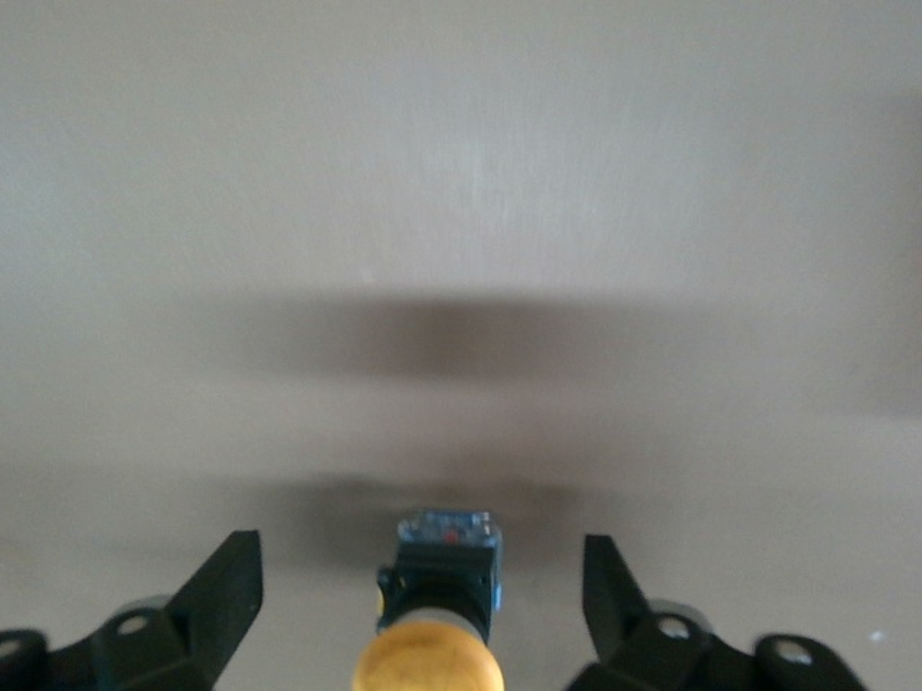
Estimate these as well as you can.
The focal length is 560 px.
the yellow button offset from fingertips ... right: 0.2 cm, down: 0.9 cm and back: 2.7 cm
